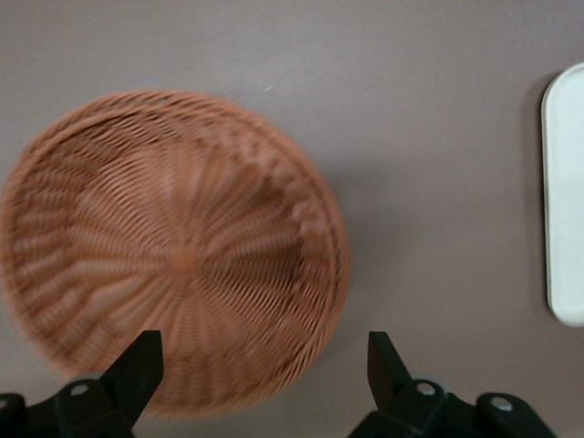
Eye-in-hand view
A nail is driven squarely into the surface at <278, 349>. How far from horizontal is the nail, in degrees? 35°.
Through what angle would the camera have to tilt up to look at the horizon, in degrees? 76°.
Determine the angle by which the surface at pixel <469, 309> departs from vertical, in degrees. 90°.
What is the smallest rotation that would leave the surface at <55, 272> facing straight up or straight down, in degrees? 51°.
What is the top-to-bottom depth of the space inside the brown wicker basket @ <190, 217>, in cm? 4.5 cm.
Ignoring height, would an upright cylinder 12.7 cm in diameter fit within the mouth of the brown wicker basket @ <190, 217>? Yes.
